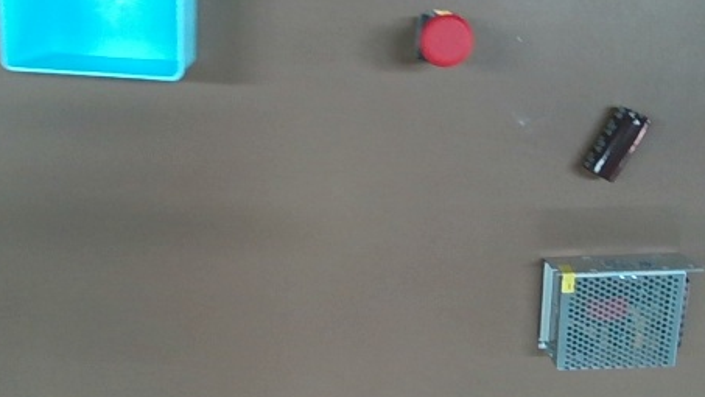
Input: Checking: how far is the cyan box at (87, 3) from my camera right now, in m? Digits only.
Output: 0.52
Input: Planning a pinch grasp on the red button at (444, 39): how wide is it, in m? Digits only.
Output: 0.04
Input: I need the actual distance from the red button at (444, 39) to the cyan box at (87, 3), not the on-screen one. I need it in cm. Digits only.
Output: 30
